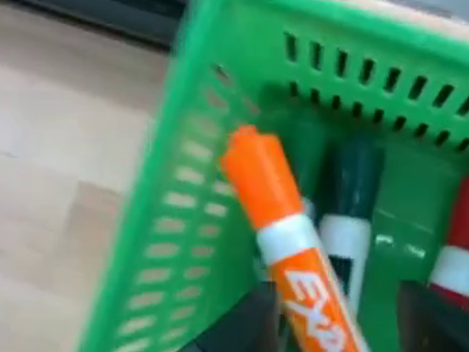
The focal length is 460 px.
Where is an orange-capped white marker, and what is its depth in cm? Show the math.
Pixel: (313, 314)
Edge pixels: (289, 322), (343, 299)
Apparent size = sqrt((343 - 289)^2 + (322 - 299)^2) = 59 px
Actual size ≈ 1.6 cm
Depth = focal length * actual size / apparent size = 460 * 1.6 / 59 = 12.5 cm
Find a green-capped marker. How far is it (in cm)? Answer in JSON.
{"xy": [348, 204], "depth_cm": 14.1}
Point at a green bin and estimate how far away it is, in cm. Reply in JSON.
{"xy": [418, 37], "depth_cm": 10.2}
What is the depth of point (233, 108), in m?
0.132
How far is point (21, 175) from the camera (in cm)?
16.6
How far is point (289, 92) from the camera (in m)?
0.144
